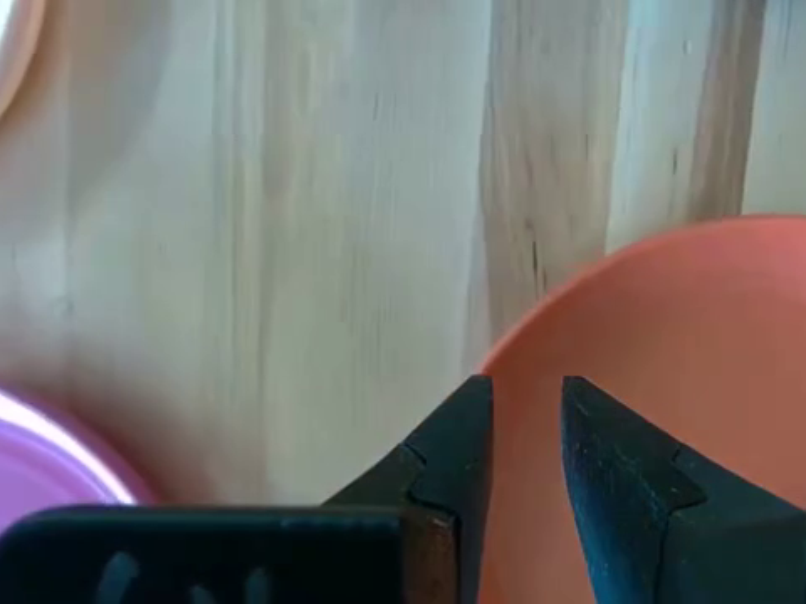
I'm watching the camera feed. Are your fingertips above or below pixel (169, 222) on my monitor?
below
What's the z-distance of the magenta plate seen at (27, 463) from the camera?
0.177 m
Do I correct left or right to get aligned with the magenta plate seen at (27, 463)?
left
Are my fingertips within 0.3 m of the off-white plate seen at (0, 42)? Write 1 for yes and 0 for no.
1
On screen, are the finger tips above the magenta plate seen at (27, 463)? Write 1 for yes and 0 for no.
1
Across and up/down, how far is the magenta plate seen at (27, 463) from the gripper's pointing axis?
left 0.161 m, then down 0.054 m
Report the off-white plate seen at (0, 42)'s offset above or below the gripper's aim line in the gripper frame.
up 0.075 m
